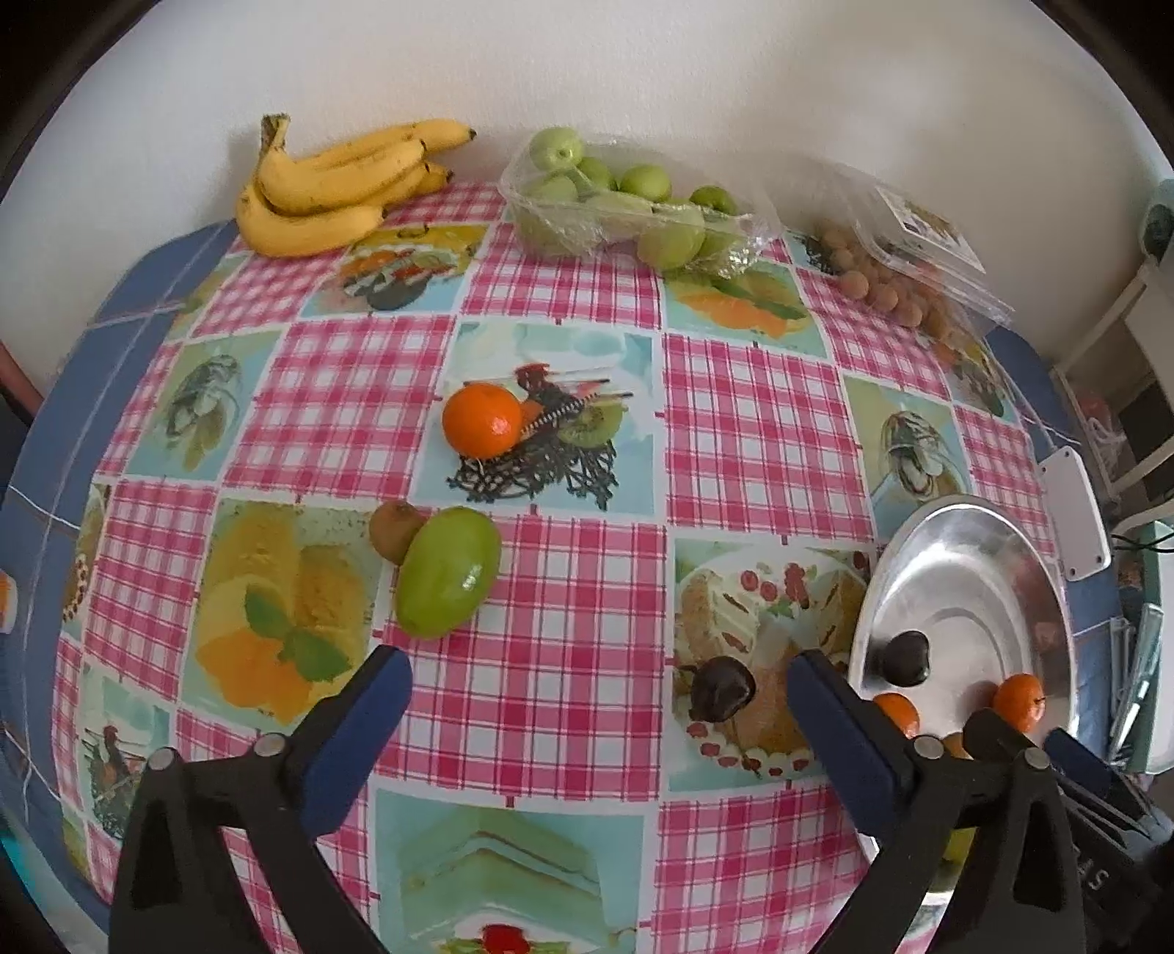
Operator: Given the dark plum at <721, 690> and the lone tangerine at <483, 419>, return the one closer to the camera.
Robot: the dark plum
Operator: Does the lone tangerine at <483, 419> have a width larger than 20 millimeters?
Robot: yes
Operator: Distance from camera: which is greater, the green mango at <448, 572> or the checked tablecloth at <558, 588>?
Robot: the checked tablecloth
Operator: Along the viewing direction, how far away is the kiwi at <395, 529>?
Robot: about 173 millimeters
